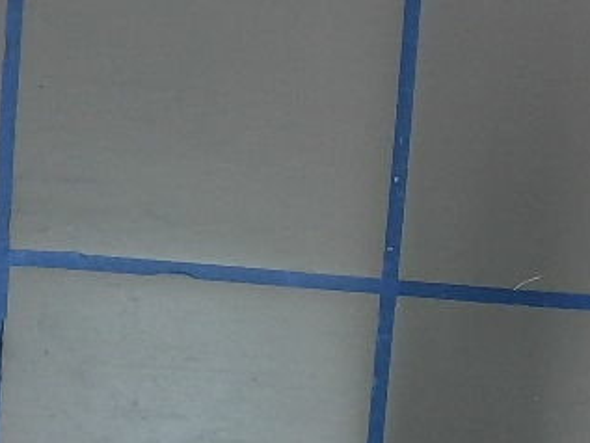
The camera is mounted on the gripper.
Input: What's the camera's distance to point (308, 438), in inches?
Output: 21.0 inches
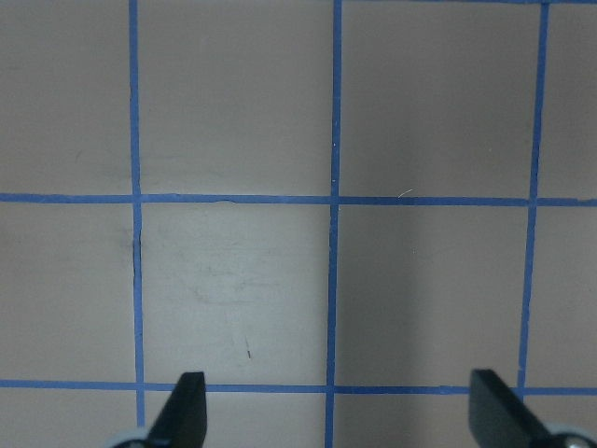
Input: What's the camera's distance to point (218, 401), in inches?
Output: 21.6 inches
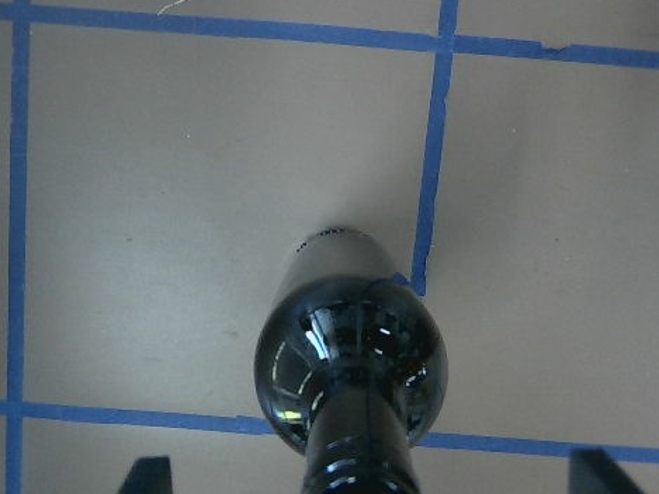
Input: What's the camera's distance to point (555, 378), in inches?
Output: 15.8 inches
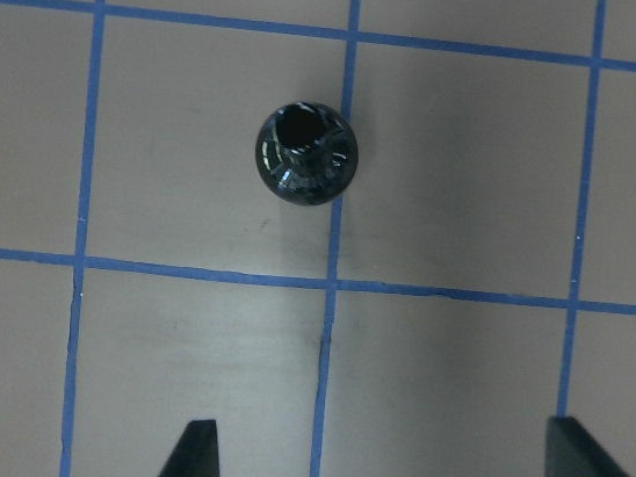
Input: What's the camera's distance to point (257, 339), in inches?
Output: 20.8 inches
